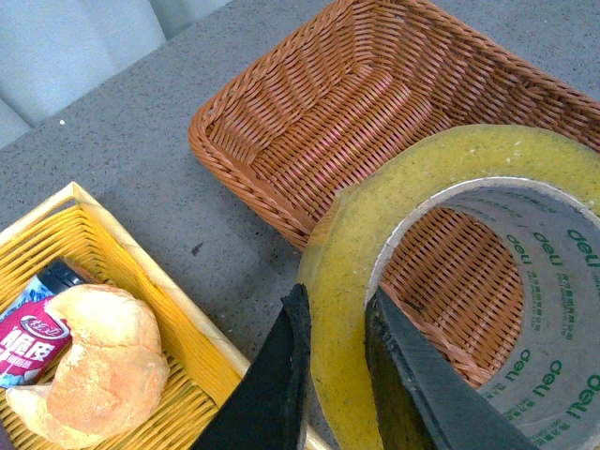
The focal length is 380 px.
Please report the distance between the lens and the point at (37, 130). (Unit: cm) 35.9 cm.
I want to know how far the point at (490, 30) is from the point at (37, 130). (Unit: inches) It's about 18.9 in.
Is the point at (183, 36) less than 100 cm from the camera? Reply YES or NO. YES
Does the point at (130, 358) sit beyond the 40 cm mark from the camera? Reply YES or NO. NO
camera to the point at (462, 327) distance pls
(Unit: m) The point at (462, 327) sits about 0.269 m away.
